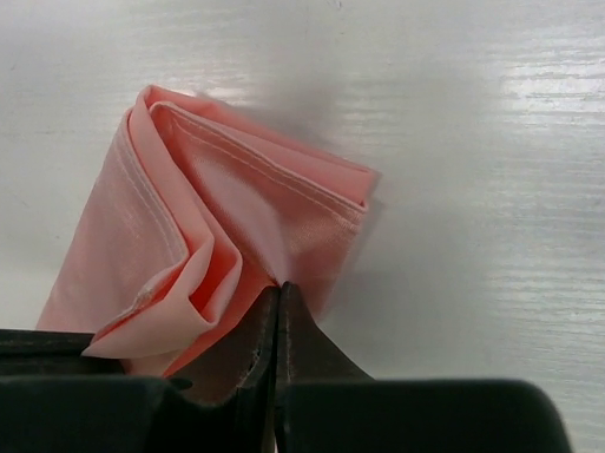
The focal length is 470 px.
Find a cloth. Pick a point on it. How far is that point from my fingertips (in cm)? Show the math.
Where the fingertips would meet: pixel (281, 297), depth ≈ 14.9 cm
Cloth: pixel (210, 209), depth ≈ 14.4 cm
Ahead = object depth - fingertip depth = 14.4 - 14.9 = -0.5 cm
Right of the fingertips ≈ -2.2 cm
Down from the fingertips ≈ -2.8 cm
Straight-line distance = √(ahead² + right² + down²) = √((-0.5)² + (-2.2)² + (-2.8)²) = 3.6 cm
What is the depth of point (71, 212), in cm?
18.3
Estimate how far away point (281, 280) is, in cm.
14.9
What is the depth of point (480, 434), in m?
0.031
